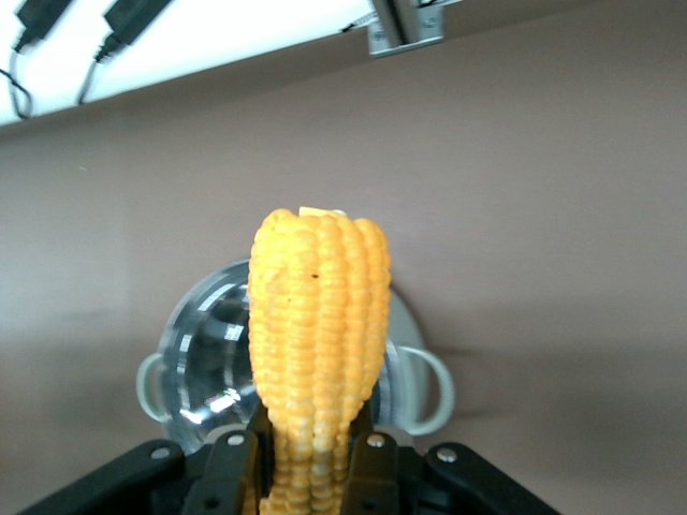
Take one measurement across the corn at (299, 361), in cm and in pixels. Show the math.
True size: about 4.1 cm
Edges: (251, 361), (382, 361)
Size in the image = 382 - 251 = 131 px
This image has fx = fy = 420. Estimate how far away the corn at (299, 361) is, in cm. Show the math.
Distance = focal length * true size / size in the image = 420 * 4.1 / 131 = 13.1 cm
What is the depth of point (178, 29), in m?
0.59
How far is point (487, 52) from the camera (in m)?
0.45
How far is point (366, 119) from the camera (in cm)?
49.0
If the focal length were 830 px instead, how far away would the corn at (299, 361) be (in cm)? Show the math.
Distance = focal length * true size / size in the image = 830 * 4.1 / 131 = 26.0 cm
